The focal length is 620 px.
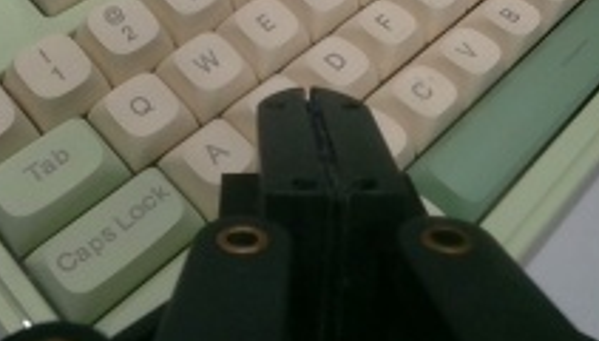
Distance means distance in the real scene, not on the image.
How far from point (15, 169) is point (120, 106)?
0.025 meters

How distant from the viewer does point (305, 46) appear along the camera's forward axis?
5.98 inches

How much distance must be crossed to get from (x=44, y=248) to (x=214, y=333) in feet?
0.231

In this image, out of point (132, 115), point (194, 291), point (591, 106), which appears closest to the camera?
point (194, 291)

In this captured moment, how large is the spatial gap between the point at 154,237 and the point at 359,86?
0.059m

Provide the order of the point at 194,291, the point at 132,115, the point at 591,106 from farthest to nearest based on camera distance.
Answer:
1. the point at 591,106
2. the point at 132,115
3. the point at 194,291

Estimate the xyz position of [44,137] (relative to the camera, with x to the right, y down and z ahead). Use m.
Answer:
(-0.053, -0.007, 0.122)

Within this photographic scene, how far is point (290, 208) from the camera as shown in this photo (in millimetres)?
74

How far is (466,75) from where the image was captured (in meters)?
0.150

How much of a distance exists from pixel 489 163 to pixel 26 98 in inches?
4.02

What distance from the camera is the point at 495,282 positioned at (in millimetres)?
64

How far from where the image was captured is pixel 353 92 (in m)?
0.145

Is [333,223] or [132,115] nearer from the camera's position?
[333,223]

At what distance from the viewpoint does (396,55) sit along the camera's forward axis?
152 millimetres

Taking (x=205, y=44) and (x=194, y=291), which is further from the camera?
(x=205, y=44)

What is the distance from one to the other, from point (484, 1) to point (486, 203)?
6.2cm

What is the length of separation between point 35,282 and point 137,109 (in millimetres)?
40

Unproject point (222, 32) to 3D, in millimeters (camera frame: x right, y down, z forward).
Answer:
(-19, -33, 146)

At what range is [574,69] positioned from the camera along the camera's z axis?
15.7 cm

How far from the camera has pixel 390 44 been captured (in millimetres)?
150

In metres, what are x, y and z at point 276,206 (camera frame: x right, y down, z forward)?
(-0.003, 0.004, 0.074)

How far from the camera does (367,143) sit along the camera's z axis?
0.084m

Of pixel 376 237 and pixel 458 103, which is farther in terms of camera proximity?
pixel 458 103
